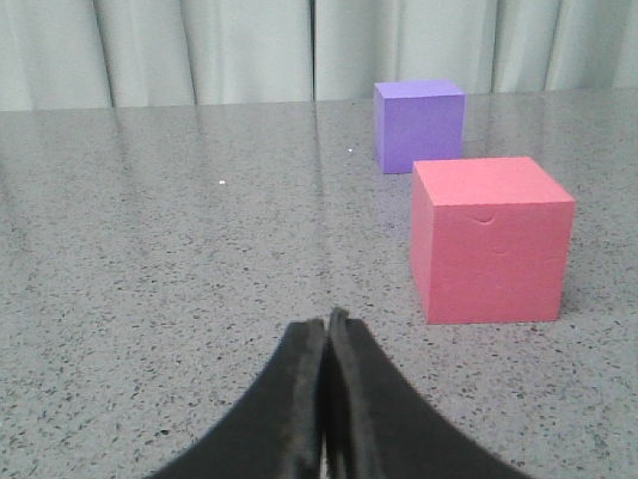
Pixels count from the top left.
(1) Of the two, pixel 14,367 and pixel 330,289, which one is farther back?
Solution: Probably pixel 330,289.
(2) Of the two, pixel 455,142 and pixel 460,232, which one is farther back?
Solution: Probably pixel 455,142.
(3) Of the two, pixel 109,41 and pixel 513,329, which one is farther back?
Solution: Probably pixel 109,41.
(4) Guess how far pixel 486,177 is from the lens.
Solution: Maybe 0.271 metres.
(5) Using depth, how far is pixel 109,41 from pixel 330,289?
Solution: Roughly 0.510 metres.
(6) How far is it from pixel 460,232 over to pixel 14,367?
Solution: Just about 0.199 metres.
